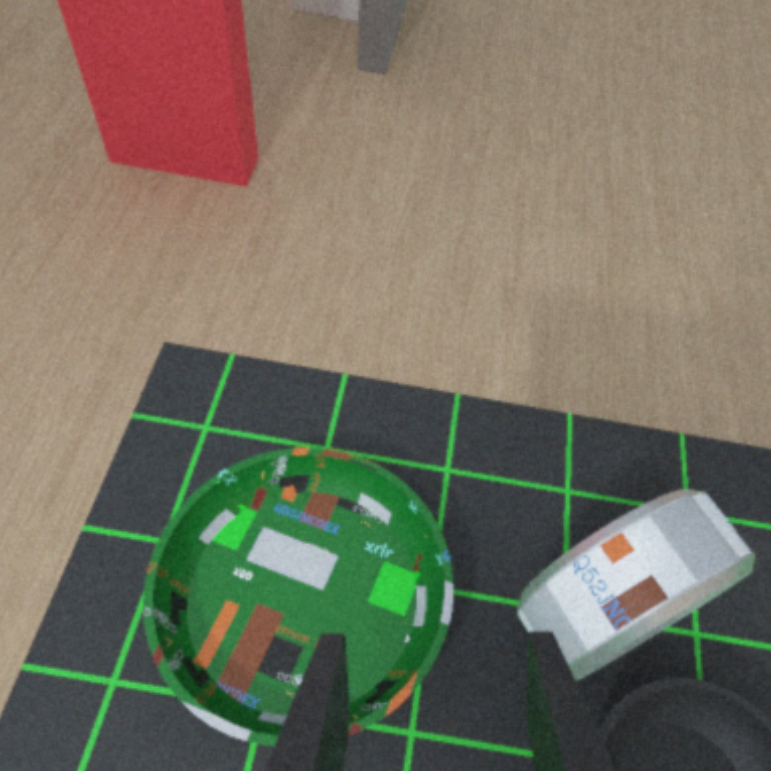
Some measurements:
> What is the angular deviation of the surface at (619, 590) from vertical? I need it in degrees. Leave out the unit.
56
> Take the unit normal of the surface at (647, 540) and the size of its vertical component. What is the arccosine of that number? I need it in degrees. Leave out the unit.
11
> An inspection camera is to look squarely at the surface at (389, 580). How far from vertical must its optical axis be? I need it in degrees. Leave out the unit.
0
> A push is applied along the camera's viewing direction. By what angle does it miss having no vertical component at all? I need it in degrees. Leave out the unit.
55
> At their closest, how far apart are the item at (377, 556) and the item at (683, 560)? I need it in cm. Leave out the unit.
2.6
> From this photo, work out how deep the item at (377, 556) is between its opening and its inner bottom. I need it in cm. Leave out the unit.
1.8
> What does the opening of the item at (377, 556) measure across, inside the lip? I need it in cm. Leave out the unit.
11.3
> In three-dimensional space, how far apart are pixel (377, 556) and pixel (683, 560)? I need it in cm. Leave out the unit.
13.0
